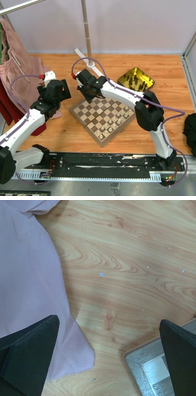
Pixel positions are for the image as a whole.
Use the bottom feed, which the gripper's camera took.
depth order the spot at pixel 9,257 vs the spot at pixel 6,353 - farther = the spot at pixel 9,257
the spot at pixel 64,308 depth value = 0.247 m
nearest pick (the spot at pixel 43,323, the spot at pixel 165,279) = the spot at pixel 43,323
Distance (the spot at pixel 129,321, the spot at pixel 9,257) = 0.200 m
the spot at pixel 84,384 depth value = 0.274 m
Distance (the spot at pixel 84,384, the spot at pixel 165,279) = 0.220 m
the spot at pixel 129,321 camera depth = 0.292 m
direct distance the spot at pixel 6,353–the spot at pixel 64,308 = 0.168 m
